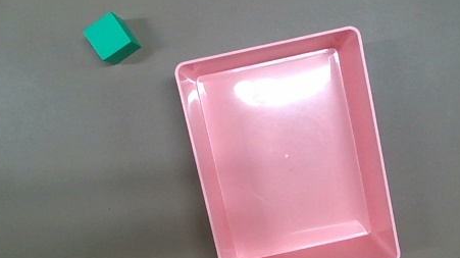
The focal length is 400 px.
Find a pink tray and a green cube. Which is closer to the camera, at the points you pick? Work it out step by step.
Pink tray: at (280, 119), depth ≈ 60.7 cm
Green cube: at (111, 38), depth ≈ 54.4 cm
Depths: 54.4 < 60.7
Closer to the camera: green cube
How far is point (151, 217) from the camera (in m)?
0.62
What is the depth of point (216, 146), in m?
0.61
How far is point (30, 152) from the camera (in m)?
0.61
